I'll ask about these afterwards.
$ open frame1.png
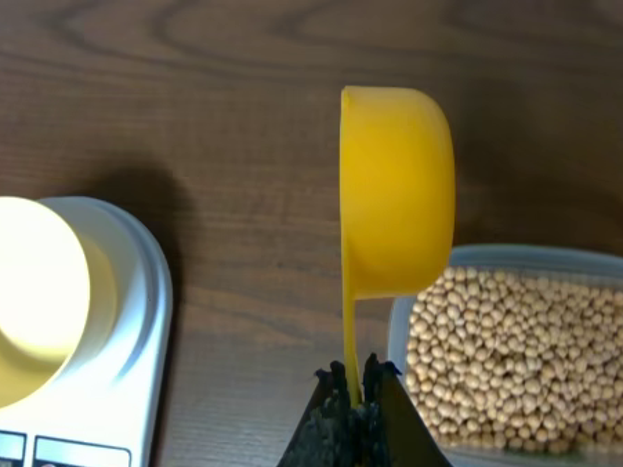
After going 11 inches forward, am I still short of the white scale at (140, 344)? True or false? False.
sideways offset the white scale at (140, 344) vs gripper Left 5.2 inches.
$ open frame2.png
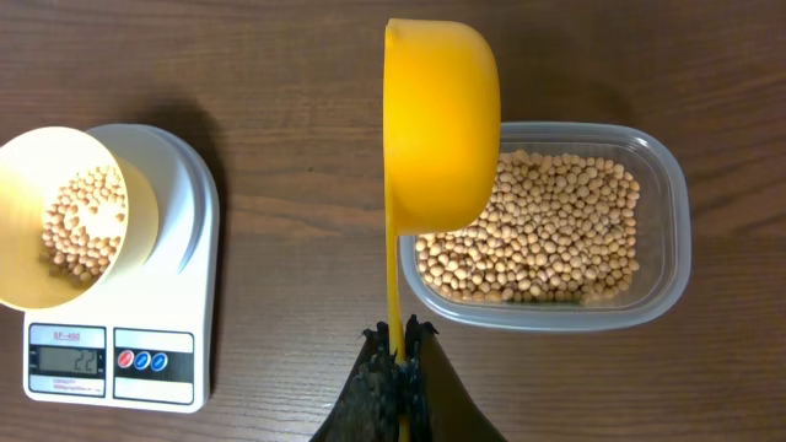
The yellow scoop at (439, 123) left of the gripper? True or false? False.
